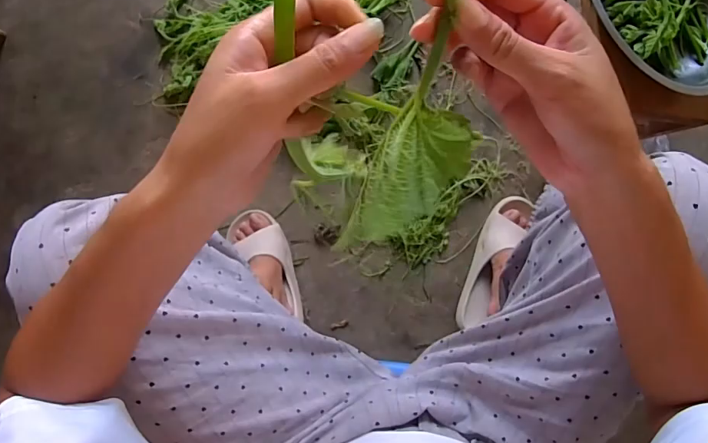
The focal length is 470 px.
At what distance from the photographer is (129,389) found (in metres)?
0.332

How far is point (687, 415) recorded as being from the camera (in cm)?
24.8

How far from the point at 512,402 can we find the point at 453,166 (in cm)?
29.0

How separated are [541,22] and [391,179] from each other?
0.352 ft

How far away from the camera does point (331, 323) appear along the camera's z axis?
823 mm

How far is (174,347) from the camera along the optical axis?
1.172ft

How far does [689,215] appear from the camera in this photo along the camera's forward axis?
11.16 inches

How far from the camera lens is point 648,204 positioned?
21.0cm

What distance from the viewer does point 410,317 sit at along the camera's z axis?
32.38 inches

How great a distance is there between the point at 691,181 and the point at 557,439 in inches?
9.81

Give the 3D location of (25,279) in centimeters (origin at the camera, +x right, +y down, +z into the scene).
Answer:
(-24.8, 4.8, 29.4)

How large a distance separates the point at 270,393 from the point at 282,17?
339 mm

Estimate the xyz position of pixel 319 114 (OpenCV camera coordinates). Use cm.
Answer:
(-1.8, -5.5, 23.8)

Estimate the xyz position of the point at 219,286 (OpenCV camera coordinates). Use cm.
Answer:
(-12.8, 6.4, 43.8)

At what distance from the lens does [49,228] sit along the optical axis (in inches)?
12.10

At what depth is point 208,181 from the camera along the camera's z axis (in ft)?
0.660

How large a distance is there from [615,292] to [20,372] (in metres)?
0.380
